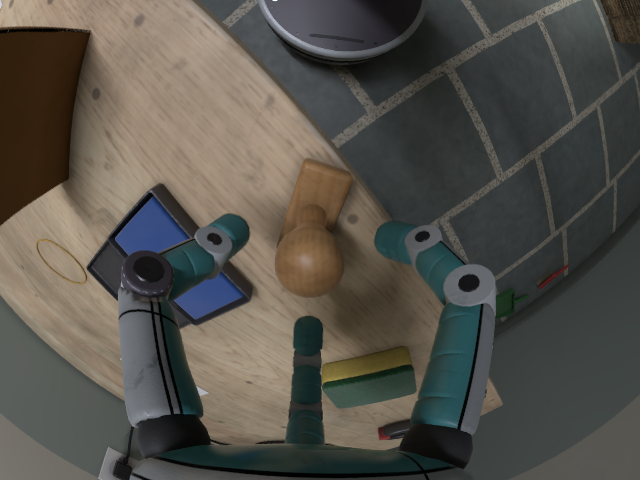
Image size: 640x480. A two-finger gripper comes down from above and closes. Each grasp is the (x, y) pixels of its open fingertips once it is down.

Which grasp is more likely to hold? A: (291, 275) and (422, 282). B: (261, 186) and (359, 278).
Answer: B

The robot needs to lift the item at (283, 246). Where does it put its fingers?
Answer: [[257, 237], [363, 242]]

